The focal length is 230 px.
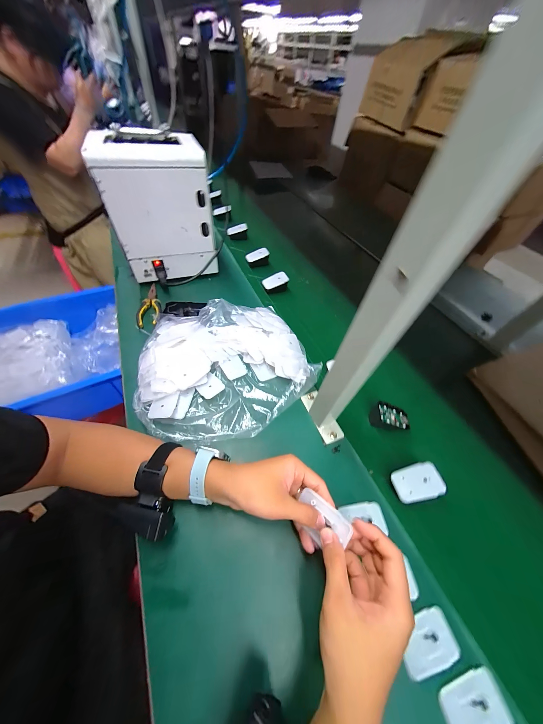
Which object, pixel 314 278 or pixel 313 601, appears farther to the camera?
pixel 314 278

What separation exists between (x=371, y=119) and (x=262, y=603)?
2100 mm

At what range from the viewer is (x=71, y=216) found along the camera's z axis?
1.045 meters

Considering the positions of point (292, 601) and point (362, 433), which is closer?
point (292, 601)

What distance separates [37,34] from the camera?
2.554 feet

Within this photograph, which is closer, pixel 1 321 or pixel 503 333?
pixel 503 333

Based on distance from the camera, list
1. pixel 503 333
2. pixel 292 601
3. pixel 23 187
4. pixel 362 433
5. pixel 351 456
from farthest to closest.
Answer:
pixel 23 187 → pixel 503 333 → pixel 362 433 → pixel 351 456 → pixel 292 601

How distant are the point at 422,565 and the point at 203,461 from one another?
0.332m

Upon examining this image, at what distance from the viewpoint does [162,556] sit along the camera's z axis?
30.3 cm

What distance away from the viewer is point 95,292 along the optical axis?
0.775 m

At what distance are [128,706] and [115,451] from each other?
34.6 cm

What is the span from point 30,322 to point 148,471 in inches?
30.92

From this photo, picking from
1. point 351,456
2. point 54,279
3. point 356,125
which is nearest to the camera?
point 351,456

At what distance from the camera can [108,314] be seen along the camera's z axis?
0.716 meters

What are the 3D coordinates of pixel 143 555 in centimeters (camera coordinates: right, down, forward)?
(-16.5, 24.9, 29.9)

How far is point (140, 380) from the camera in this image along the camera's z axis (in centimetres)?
42.6

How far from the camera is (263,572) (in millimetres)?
307

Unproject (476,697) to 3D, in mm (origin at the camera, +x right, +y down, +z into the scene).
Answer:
(222, 363, 252)

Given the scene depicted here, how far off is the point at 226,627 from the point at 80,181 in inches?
56.09

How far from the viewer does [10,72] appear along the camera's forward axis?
824 mm

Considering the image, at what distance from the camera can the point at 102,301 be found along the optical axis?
799 millimetres

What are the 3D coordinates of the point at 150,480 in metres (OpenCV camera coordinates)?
(-0.151, 0.148, 0.291)

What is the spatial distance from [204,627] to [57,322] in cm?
89.7
